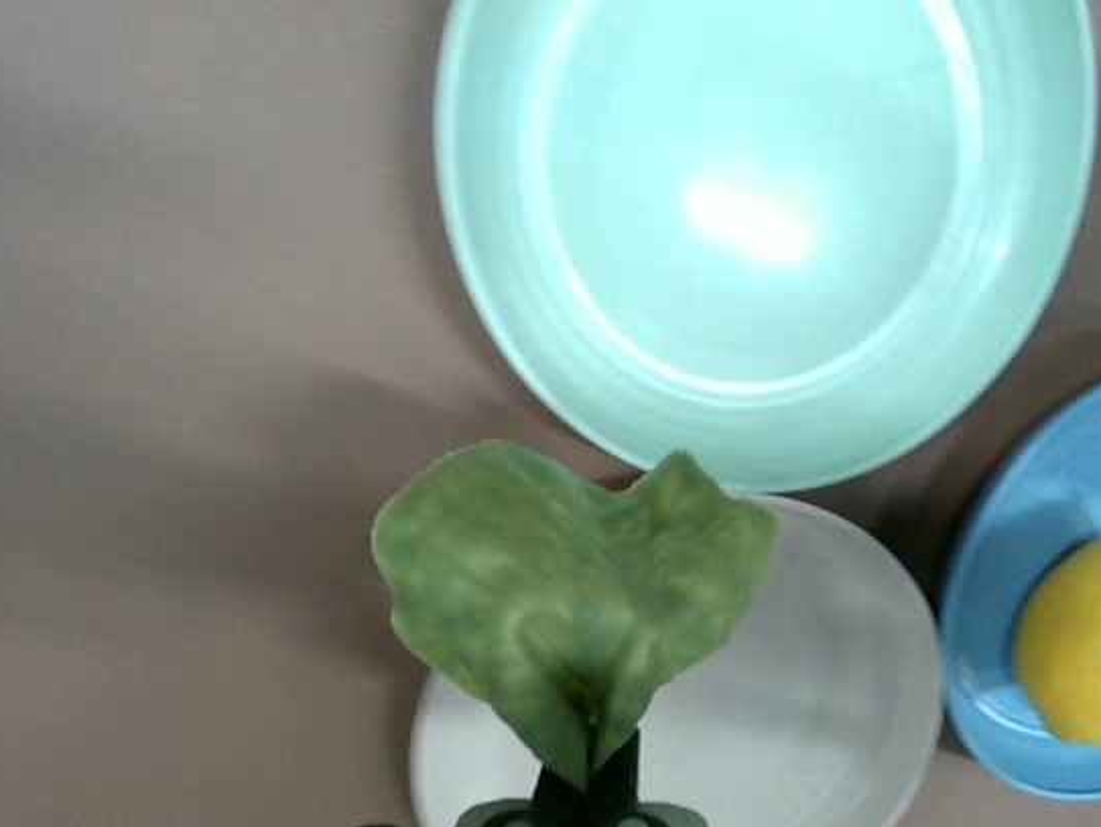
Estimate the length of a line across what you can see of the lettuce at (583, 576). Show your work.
Real size: about 5.7 cm
Edge pixels: (444, 457), (689, 667)
Apparent size = sqrt((689 - 444)^2 + (667 - 457)^2) = 323 px
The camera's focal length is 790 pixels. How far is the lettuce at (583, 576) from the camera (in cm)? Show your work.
Depth = focal length * real size / apparent size = 790 * 5.7 / 323 = 13.9 cm
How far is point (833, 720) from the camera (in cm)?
31.8
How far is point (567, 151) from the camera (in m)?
0.226
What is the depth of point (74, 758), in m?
0.260
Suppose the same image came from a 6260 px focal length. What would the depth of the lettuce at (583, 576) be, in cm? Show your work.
Depth = focal length * real size / apparent size = 6260 * 5.7 / 323 = 110.5 cm
